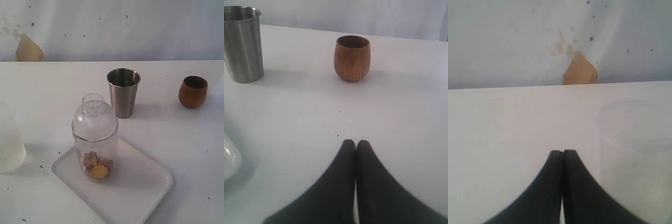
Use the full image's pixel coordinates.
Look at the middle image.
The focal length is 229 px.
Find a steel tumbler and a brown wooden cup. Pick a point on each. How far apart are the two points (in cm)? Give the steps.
Steel tumbler: at (236, 43), depth ≈ 40.1 cm
Brown wooden cup: at (352, 57), depth ≈ 43.5 cm
Gap in the image plane ≈ 20.0 cm
Depth gap = 43.5 - 40.1 = 3.4 cm
Straight-line distance = sqrt(gap in the image plane^2 + depth gap^2) = sqrt(20.0^2 + 3.4^2) = 20.3 cm
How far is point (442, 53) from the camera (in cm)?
64.2
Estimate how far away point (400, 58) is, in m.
0.598
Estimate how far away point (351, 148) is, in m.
0.106
